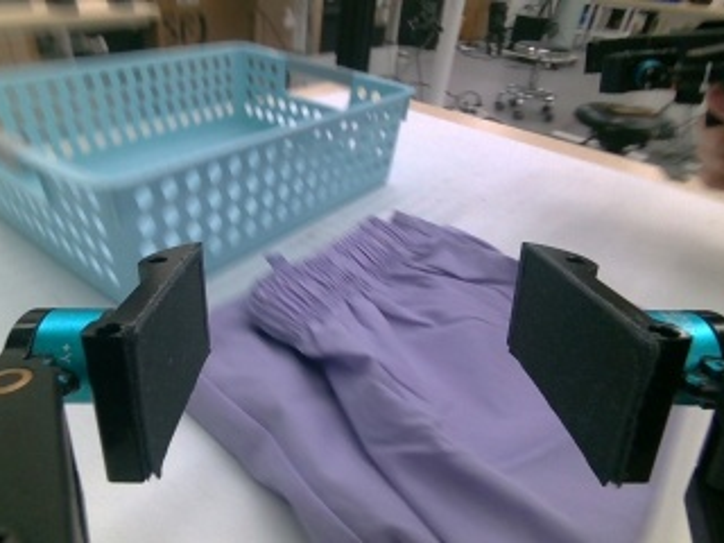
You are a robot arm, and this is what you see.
Looking at this photo, is the surface at [460, 514] or the surface at [480, 62] farther from where the picture was taken? Answer in a sentence.
The surface at [480, 62] sits farther back.
distance from the surface at [218, 247] to the surface at [3, 59]? No need to be exact. Tell me briefly.
roughly 218 centimetres
I want the one farther from the camera, the surface at [648, 111] or the surface at [218, 247]. Answer in a sentence.
The surface at [648, 111] sits farther back.
In this picture, how far from the camera is the surface at [494, 28]? No need to be exact. Answer in a sentence.
The surface at [494, 28] sits about 346 centimetres away.
If I'm looking through this camera, how far away is the surface at [654, 184]? No need to be exact. Tell me briefly.
Close to 54 centimetres.
What's the camera depth reading for the surface at [3, 59]? No need to be exact. Tell me briefly.
Approximately 180 centimetres.
How far does the surface at [480, 62] sit from the surface at [654, 184]? No need to be exact. Tell me briefly.
About 364 centimetres, straight-line.
